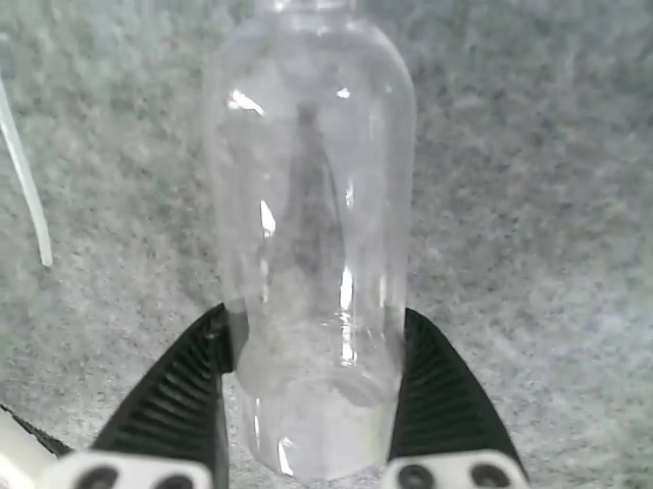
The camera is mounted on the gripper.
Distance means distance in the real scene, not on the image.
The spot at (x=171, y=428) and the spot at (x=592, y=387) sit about twelve centimetres from each other.
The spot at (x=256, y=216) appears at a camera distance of twelve centimetres.
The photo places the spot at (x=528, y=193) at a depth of eleven centimetres.
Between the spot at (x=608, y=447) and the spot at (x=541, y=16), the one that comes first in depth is the spot at (x=541, y=16).
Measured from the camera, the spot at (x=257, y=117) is ten centimetres away.
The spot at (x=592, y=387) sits fourteen centimetres from the camera.
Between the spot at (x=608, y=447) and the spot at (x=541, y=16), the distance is thirteen centimetres.
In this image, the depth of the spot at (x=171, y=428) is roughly eight centimetres.
